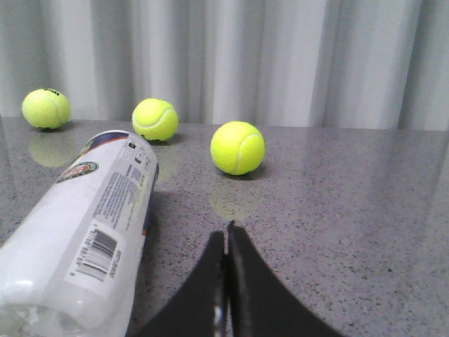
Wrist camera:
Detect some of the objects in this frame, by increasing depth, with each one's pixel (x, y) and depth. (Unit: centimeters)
1. white bottle: [70, 268], 16.2 cm
2. yellow tennis ball: [237, 148], 40.0 cm
3. yellow tennis ball: [155, 119], 51.0 cm
4. yellow tennis ball: [43, 108], 53.2 cm

